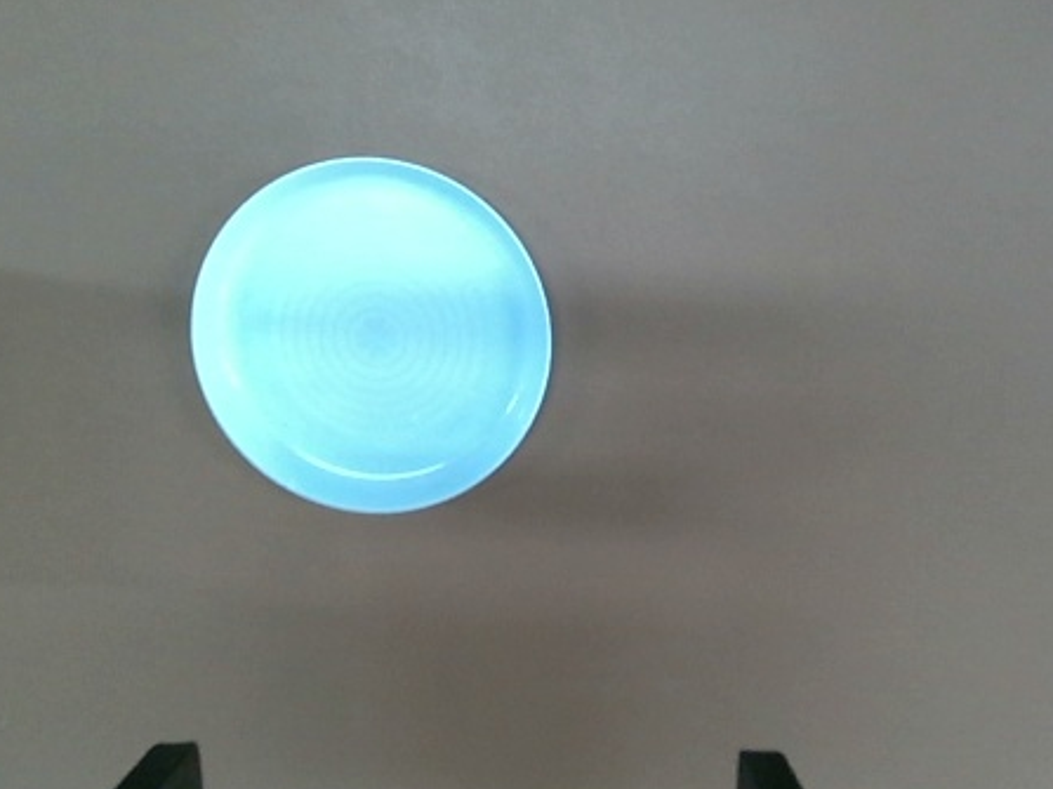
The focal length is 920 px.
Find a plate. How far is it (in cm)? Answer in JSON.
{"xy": [373, 333], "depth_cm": 48.7}
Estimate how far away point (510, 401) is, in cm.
49.4
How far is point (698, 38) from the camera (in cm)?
44.7
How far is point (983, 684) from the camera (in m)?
0.548
